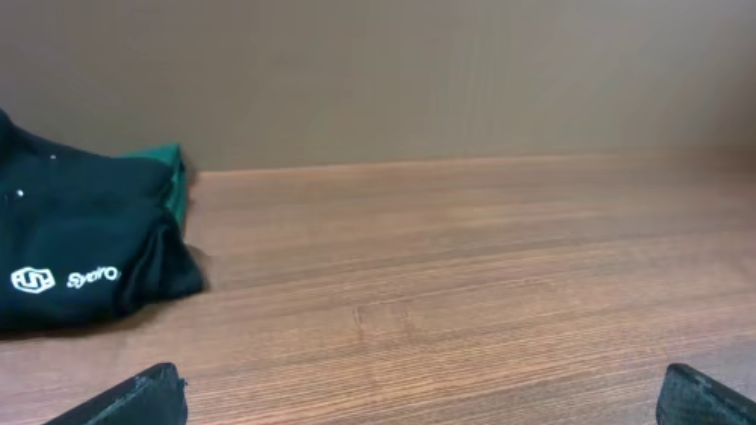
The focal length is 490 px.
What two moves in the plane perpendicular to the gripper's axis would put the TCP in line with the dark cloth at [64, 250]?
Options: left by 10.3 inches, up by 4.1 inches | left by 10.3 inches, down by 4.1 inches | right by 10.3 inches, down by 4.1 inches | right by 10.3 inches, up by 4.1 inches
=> left by 10.3 inches, down by 4.1 inches
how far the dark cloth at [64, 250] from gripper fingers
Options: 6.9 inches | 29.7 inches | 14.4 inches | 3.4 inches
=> 14.4 inches
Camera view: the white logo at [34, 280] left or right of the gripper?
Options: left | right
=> left
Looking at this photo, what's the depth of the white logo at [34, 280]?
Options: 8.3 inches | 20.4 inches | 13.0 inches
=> 13.0 inches
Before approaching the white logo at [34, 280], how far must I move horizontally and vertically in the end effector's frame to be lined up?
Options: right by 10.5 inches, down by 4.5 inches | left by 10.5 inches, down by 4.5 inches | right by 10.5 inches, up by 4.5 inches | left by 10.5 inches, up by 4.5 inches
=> left by 10.5 inches, down by 4.5 inches
